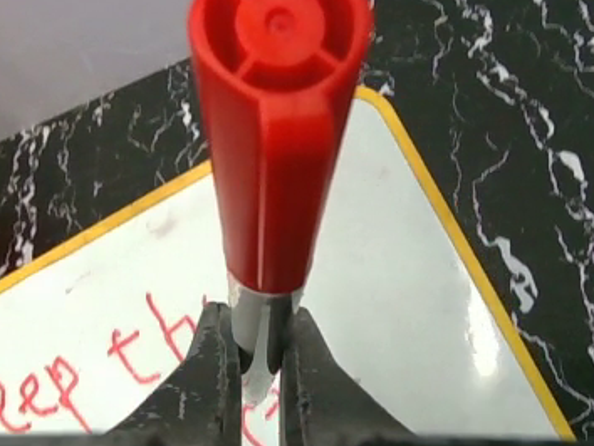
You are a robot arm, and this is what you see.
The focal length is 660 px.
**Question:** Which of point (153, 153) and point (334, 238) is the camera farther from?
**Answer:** point (153, 153)

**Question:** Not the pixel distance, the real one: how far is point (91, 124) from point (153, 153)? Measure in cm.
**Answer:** 10.3

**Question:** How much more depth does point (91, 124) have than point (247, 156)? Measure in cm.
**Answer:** 58.2

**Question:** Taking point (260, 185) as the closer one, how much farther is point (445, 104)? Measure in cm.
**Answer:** 42.4

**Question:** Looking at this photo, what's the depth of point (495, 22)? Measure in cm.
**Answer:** 51.4

